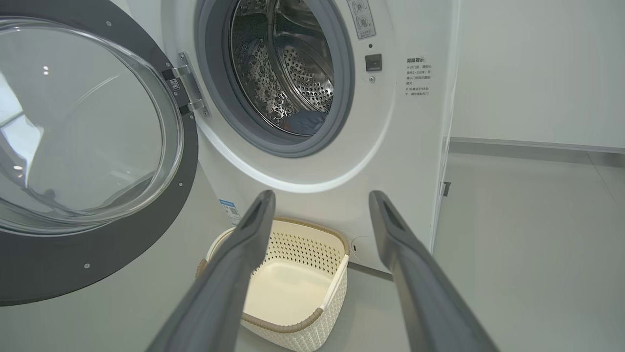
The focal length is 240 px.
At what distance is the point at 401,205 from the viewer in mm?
405

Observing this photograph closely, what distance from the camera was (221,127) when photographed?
1.735 ft

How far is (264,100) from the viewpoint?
617mm

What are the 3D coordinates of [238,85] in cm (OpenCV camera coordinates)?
(-15.4, -23.2, 50.1)

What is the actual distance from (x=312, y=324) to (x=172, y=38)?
0.56m

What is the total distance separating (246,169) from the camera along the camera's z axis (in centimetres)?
54.4

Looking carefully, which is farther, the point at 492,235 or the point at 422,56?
the point at 492,235

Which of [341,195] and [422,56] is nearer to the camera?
[422,56]

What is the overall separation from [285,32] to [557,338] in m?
0.87

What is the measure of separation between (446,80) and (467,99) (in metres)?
0.67

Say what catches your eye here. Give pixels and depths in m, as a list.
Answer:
- plain pale wall [537,68]: 0.675 m
- low grey skirting strip [527,145]: 0.795 m

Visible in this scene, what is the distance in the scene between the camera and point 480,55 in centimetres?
72.2

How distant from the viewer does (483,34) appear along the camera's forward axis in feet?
2.27

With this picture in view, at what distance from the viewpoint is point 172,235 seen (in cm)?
82.3

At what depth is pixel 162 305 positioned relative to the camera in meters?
0.59

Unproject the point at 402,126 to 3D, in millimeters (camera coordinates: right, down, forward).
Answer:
(126, -97, 332)

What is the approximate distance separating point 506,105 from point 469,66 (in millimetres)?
176

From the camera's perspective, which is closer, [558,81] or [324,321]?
[324,321]
